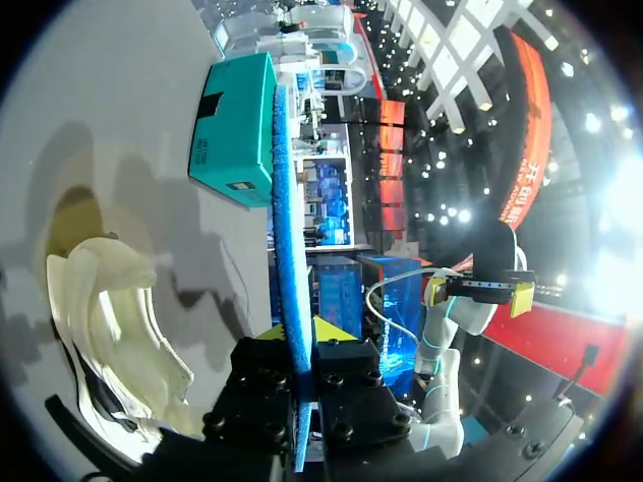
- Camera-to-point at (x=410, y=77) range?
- About 479 cm.
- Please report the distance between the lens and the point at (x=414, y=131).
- About 537 cm.
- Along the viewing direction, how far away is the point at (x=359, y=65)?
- About 384 cm.
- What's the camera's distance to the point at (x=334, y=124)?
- About 573 cm.
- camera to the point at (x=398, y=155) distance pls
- About 563 cm.
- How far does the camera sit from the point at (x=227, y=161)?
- About 33 cm.
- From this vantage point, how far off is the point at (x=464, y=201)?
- About 410 cm.
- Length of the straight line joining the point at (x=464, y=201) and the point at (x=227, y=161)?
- About 517 cm.
